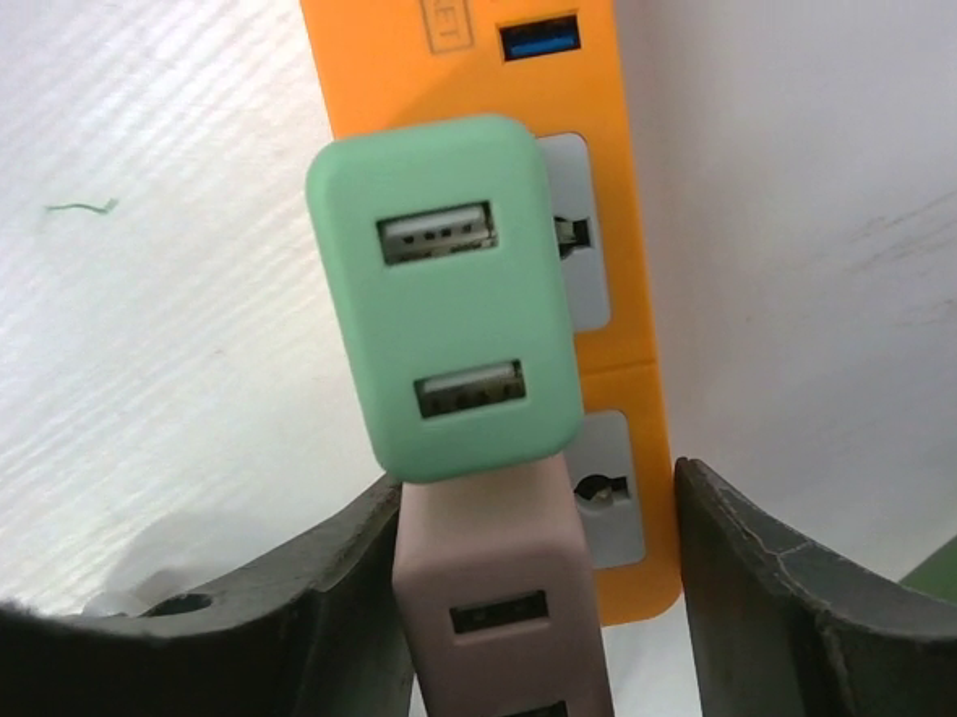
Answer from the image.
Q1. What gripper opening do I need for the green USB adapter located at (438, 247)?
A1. 2.6 cm

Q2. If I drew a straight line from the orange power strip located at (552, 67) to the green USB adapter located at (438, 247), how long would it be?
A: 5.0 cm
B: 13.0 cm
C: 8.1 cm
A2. A: 5.0 cm

